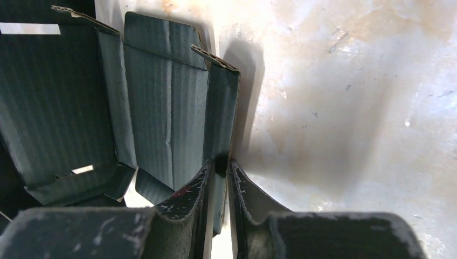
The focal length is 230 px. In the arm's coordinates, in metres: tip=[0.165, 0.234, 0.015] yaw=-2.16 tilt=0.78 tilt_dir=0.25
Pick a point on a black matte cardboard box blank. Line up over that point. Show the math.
Black matte cardboard box blank: pixel (118, 104)
Spot straight below the gripper: (228, 159)
Offset right in the picture ~ -0.102 m
Offset up in the picture ~ 0.023 m
Picture right, in the arm's axes = (cos(yaw), sin(yaw)) = (cos(-2.16), sin(-2.16)) = (-0.556, -0.831)
Picture up, in the arm's axes = (-sin(yaw), cos(yaw)) = (0.831, -0.556)
Move = offset right * picture right + offset up * picture up = -0.102 * (-0.556, -0.831) + 0.023 * (0.831, -0.556) = (0.076, 0.072) m
Target = tip + move = (0.165, 0.234) + (0.076, 0.072) = (0.241, 0.306) m
Distance to move = sqrt(0.076**2 + 0.072**2) = 0.105 m
Lined up before the move (within 0.02 m)? 0.105 >= 0.02, so no
